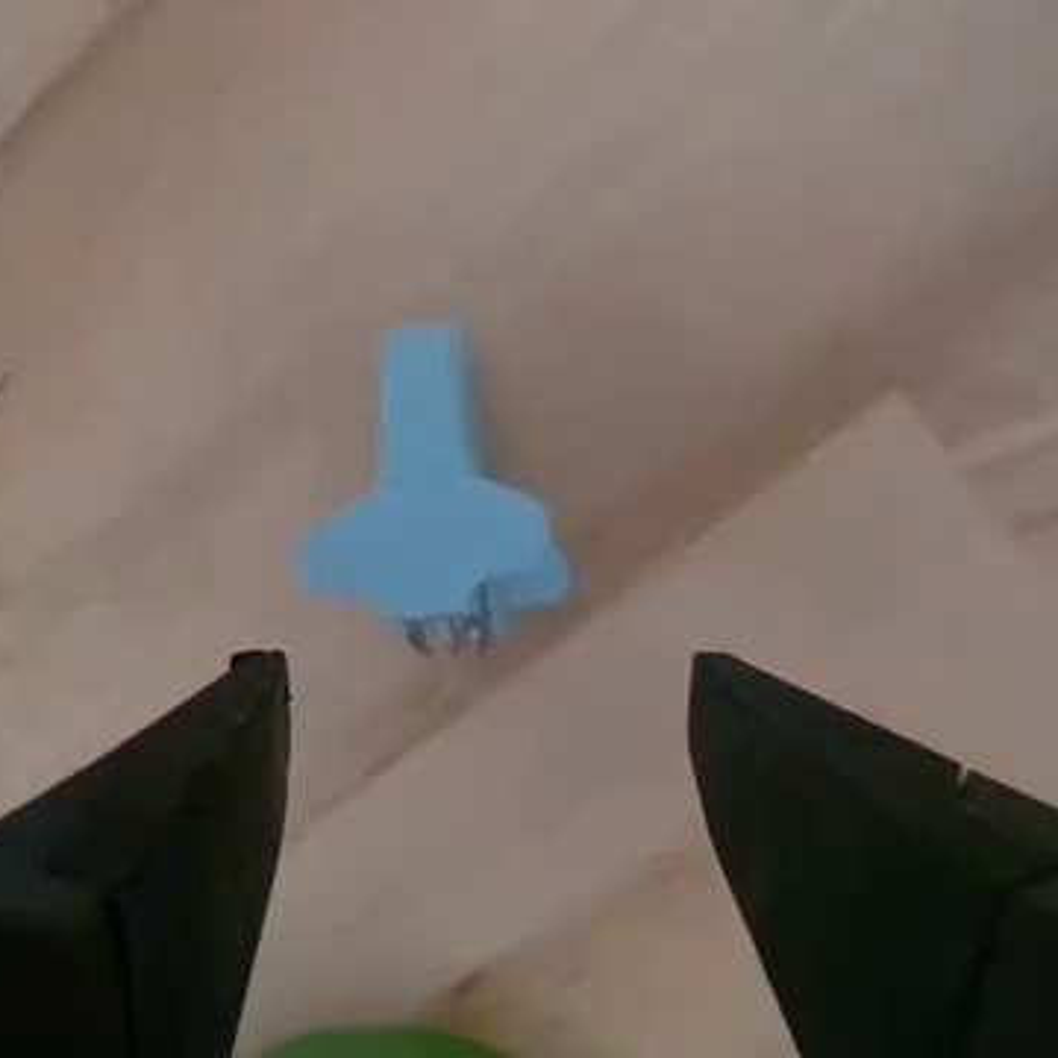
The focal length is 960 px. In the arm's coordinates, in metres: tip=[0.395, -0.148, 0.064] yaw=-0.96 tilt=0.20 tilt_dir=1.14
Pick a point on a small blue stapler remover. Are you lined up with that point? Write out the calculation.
Small blue stapler remover: at (433, 504)
Where the gripper would land: (504, 574)
Gap right in the picture ≈ -0.009 m
Gap up in the picture ≈ 0.020 m
Picture right, in the arm's axes = (cos(yaw), sin(yaw)) = (cos(-0.96), sin(-0.96)) = (0.574, -0.819)
Picture up, in the arm's axes = (-sin(yaw), cos(yaw)) = (0.819, 0.574)
Move = gap right · picture right + gap up · picture up = -0.009 · (0.574, -0.819) + 0.020 · (0.819, 0.574) = (0.011, 0.019) m
Goal = tip + move = (0.395, -0.148) + (0.011, 0.019) = (0.406, -0.129) m
Distance to move = √(0.011² + 0.019²) = 0.022 m
Lined up (within 0.02 m)? 0.022 ≥ 0.02, so no
